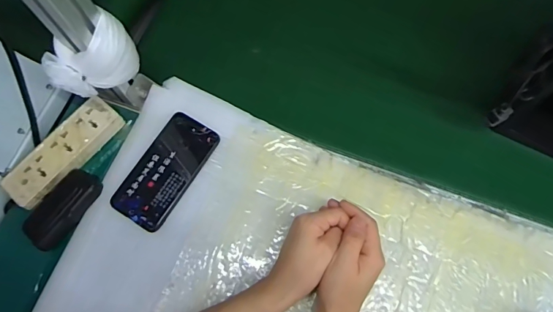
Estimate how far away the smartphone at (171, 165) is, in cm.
54.3
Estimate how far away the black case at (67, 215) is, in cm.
52.8
